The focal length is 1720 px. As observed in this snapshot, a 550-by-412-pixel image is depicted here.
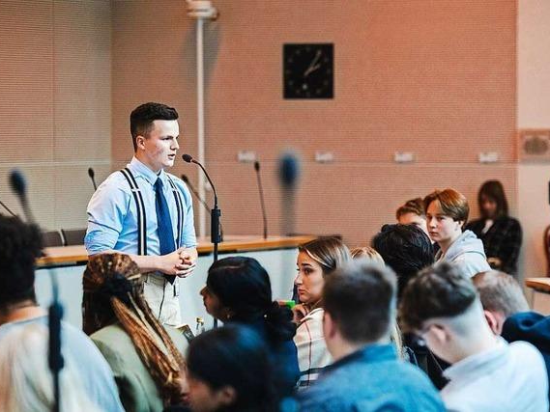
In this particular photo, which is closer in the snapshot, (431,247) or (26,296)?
(26,296)

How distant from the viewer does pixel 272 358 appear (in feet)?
11.3

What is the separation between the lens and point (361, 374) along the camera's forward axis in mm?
3573

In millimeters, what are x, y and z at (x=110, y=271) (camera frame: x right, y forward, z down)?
(-453, 4729, 181)

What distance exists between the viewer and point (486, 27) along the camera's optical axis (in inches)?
552

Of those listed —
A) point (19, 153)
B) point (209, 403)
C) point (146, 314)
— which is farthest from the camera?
point (19, 153)

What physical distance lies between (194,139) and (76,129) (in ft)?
3.51

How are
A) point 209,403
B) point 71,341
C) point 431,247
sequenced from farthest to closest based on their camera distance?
point 431,247, point 71,341, point 209,403

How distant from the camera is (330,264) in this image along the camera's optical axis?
19.8 feet

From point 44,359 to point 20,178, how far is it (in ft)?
1.90

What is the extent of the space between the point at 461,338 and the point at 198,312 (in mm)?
7484

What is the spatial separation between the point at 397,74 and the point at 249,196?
1.66m

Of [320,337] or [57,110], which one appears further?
[57,110]

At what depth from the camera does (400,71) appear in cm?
1422

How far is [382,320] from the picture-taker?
3.69 m

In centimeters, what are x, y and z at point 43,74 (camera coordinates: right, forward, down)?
(-184, 1364, -105)

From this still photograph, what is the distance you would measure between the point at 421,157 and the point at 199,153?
1.90 m

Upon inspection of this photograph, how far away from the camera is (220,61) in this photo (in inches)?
578

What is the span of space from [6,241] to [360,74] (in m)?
10.2

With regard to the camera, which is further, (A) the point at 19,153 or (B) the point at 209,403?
(A) the point at 19,153

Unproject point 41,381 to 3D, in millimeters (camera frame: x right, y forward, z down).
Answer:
(-524, 3843, 394)

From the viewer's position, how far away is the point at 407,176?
14307 millimetres

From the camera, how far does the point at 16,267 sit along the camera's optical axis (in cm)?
419
